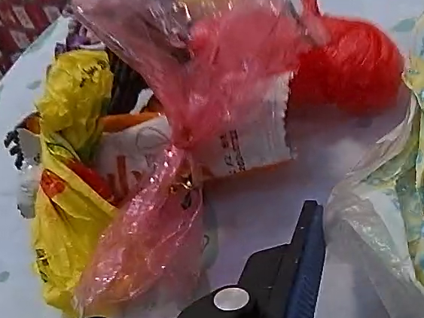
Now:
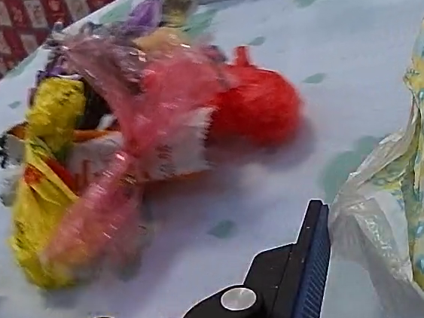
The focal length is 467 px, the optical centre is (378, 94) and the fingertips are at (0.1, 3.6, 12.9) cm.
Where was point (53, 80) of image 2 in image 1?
[69, 54]
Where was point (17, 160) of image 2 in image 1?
[34, 159]
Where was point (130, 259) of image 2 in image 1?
[193, 282]
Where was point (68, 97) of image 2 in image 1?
[90, 76]
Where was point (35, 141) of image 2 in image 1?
[52, 138]
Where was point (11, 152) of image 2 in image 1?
[26, 150]
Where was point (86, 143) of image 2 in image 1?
[119, 133]
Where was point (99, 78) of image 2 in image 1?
[129, 47]
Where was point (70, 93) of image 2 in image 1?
[92, 69]
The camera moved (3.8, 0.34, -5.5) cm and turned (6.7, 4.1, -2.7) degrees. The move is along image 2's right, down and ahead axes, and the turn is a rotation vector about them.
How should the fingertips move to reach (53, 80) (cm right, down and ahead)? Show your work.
Match in image 1: (69, 54)
Lens distortion: too large to triangulate
Depth by eye ≈ 20.5 cm
Right of the camera ≈ -17.4 cm
Down from the camera ≈ -0.8 cm
Offset = (right, down, depth) - fingertips = (-17.4, -0.8, 20.5) - (0.1, 3.6, 12.9) = (-17.5, -4.4, 7.6) cm
Between the fingers? no
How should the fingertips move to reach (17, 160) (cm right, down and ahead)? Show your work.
Match in image 1: (34, 159)
Lens distortion: too large to triangulate
Depth by eye ≈ 20.9 cm
Right of the camera ≈ -21.0 cm
Down from the camera ≈ 3.8 cm
Offset = (right, down, depth) - fingertips = (-21.0, 3.8, 20.9) - (0.1, 3.6, 12.9) = (-21.1, 0.2, 8.0) cm
Between the fingers? no
